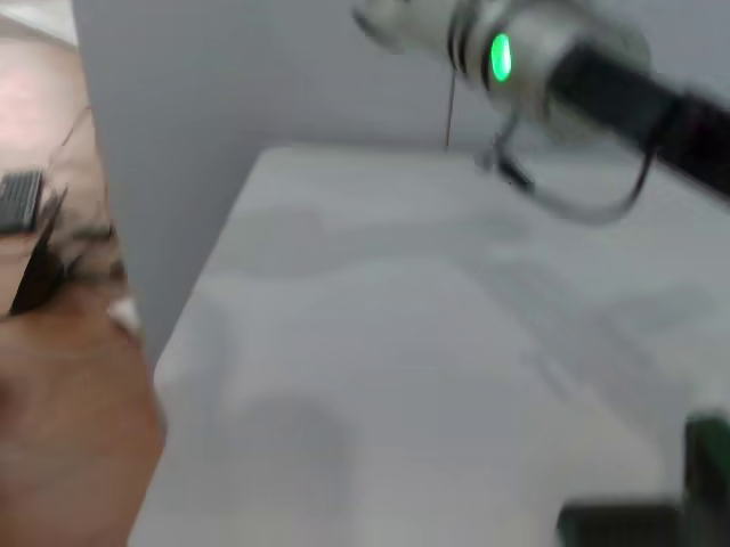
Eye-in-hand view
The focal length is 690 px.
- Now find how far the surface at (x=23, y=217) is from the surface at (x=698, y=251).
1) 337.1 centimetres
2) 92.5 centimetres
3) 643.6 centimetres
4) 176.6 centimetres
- 4
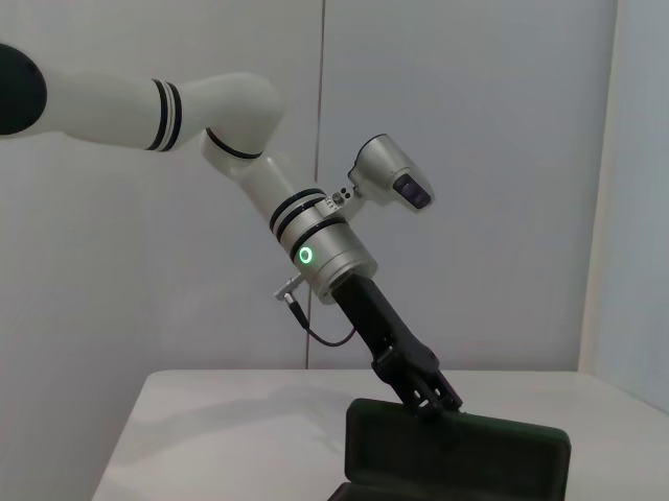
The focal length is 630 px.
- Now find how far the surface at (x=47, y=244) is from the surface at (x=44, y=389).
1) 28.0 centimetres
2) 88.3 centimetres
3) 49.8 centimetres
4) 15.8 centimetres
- 4
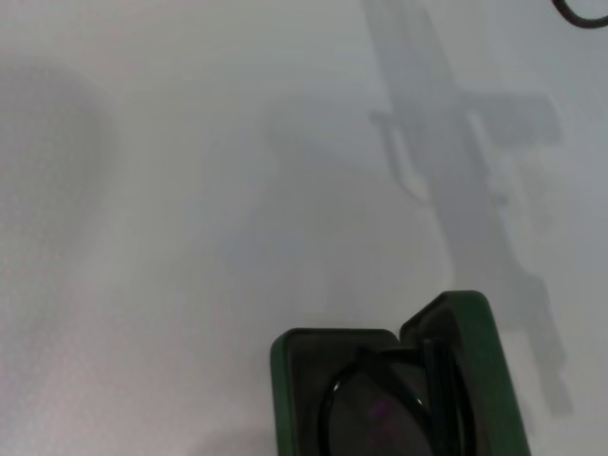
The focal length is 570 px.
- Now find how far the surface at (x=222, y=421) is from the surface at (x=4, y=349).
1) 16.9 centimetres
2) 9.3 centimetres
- 2
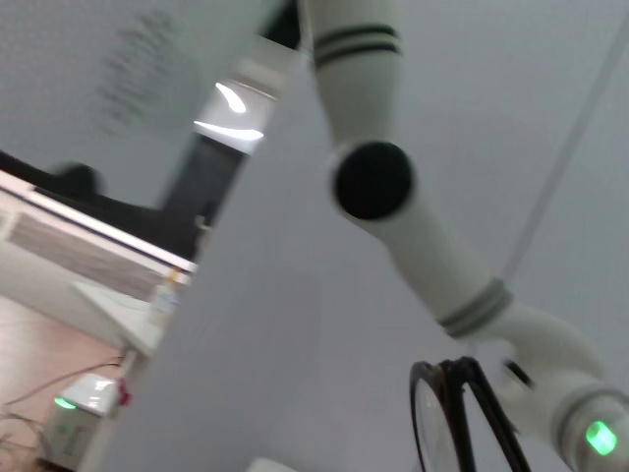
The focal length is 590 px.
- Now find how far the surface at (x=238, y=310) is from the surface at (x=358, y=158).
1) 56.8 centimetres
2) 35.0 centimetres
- 2
